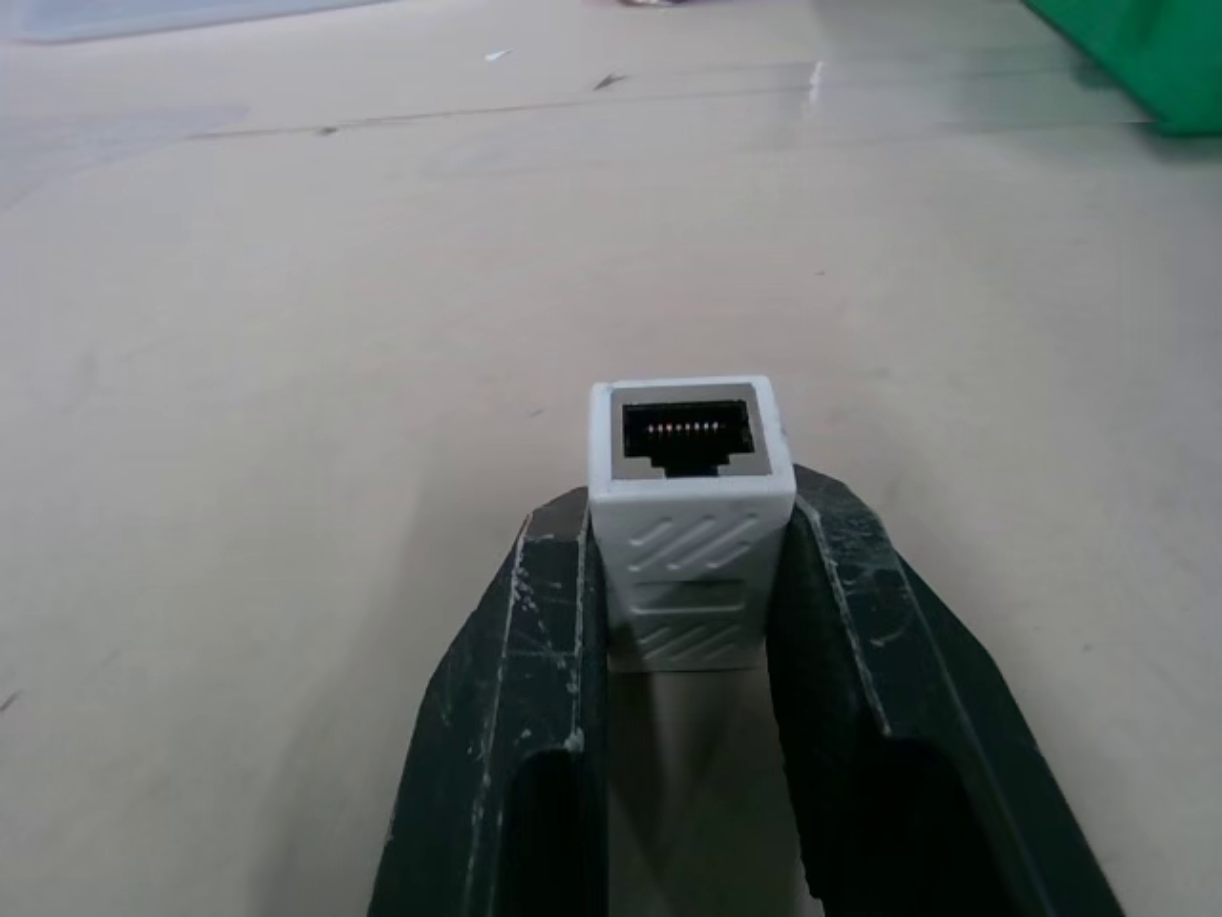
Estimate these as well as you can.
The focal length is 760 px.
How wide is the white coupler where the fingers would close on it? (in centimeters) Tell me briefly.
About 2 centimeters across.

